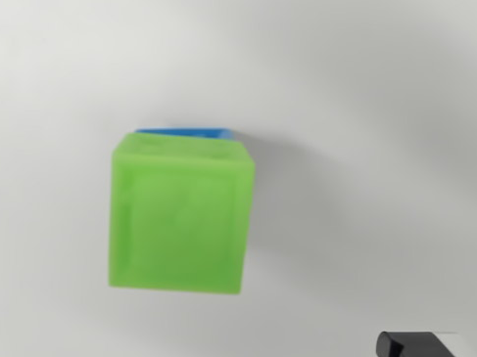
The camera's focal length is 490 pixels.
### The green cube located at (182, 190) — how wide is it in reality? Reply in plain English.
To fit around the green cube located at (182, 190), the fingers should spread 0.053 m.

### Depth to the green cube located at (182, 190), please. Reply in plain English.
From where the picture was taken, the green cube located at (182, 190) is about 0.188 m away.

